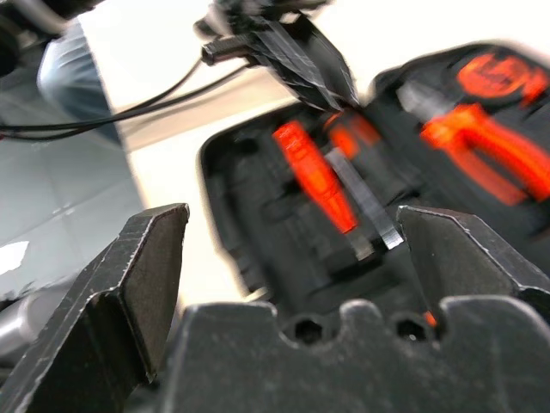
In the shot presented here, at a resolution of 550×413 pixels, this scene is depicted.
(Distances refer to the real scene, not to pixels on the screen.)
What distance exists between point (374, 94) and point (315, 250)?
0.497 feet

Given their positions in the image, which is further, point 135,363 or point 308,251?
point 308,251

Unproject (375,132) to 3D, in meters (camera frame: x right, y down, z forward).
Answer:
(0.079, -0.054, 0.256)

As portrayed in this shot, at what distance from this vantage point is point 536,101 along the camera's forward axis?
255mm

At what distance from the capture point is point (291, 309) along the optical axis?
19.2 cm

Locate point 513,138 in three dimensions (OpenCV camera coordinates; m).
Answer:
(0.169, -0.045, 0.235)

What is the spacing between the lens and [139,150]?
307mm

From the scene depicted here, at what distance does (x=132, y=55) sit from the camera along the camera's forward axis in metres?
0.414

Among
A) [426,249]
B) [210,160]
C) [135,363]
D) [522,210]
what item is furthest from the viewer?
[210,160]

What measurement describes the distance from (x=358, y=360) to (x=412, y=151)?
223 millimetres

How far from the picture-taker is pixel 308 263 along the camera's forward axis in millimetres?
215

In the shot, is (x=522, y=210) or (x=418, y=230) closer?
(x=418, y=230)

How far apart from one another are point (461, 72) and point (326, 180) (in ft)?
0.514

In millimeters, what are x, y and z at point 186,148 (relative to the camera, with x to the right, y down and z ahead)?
(-74, -49, 300)

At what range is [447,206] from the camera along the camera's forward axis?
8.35 inches

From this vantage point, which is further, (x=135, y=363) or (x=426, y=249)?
(x=426, y=249)

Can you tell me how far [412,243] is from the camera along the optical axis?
0.096 m

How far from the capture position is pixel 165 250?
0.080 meters

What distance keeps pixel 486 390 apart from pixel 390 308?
0.151 meters

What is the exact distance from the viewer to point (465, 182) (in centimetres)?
21.8

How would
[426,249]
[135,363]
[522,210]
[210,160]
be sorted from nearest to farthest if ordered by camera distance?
[135,363] → [426,249] → [522,210] → [210,160]

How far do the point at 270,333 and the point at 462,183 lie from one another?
0.212m

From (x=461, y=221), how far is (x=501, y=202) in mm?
166
